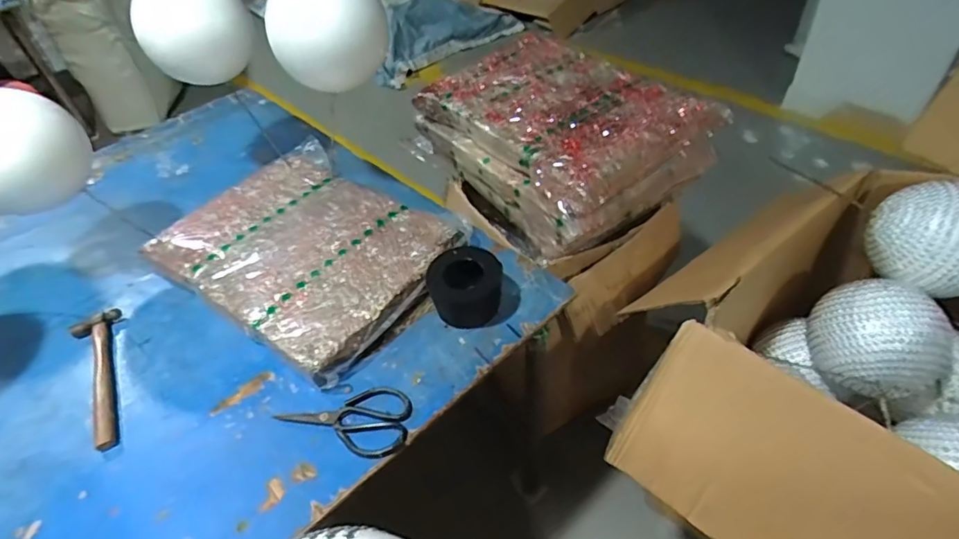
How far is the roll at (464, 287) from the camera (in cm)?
82.5
